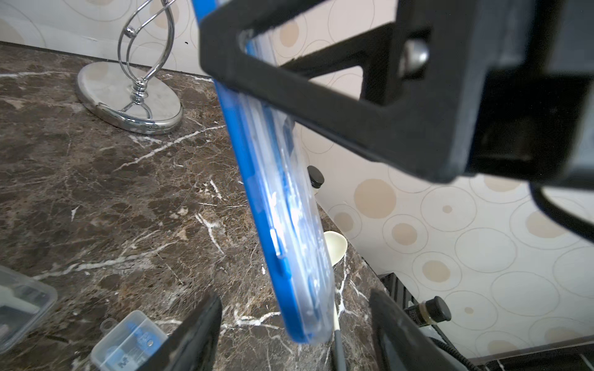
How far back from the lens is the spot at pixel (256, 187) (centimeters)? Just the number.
7.5
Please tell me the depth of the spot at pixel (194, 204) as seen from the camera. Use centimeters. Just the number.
31.9
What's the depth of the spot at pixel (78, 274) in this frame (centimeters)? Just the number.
20.0
